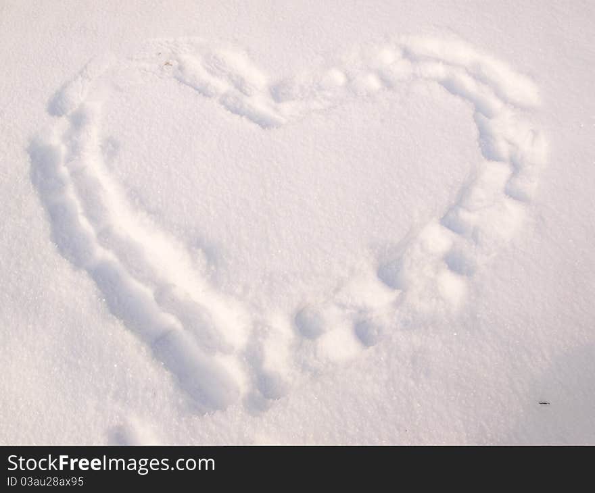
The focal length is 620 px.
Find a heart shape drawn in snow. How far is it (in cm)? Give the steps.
Position in the image: (316, 329)
Endpoints: (61, 252), (543, 163)
Apparent span = √((543 − 61)² + (252 − 163)²) = 490 px
True span ≈ 142.0 cm
Depth = focal length × true span / apparent span = 620 × 142.0 / 490 = 179.7 cm
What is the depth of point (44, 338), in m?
1.66
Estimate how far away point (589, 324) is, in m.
1.65
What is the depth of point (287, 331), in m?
1.69
